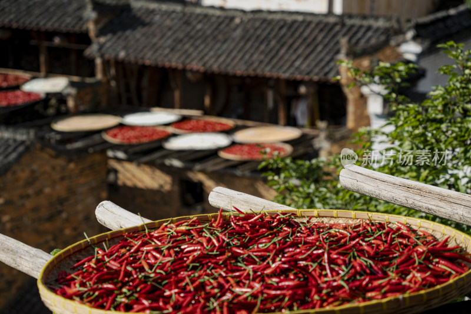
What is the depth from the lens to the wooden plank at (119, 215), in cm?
417.6
